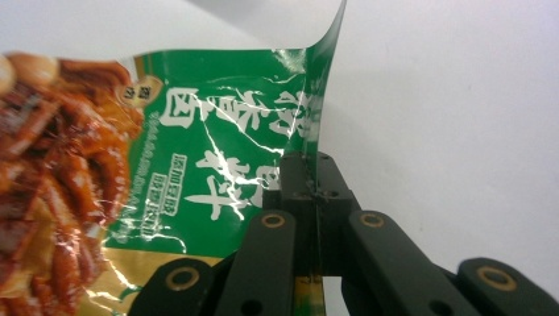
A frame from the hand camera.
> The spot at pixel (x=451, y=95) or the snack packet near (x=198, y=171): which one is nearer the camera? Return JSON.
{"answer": "snack packet near (x=198, y=171)"}
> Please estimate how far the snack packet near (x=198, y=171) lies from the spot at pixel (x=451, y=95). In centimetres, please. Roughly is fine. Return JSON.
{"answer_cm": 15}
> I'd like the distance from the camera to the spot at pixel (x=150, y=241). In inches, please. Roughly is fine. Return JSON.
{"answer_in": 5}
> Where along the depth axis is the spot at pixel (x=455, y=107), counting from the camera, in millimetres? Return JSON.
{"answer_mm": 162}
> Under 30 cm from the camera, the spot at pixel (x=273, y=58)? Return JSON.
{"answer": true}
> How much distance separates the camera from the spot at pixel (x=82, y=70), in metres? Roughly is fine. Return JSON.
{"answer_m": 0.16}
